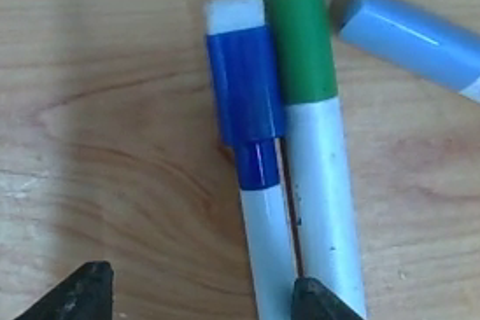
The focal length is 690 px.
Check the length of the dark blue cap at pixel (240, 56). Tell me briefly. 0.032 m or so.
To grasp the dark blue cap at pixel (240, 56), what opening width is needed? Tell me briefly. It's about 0.013 m across.
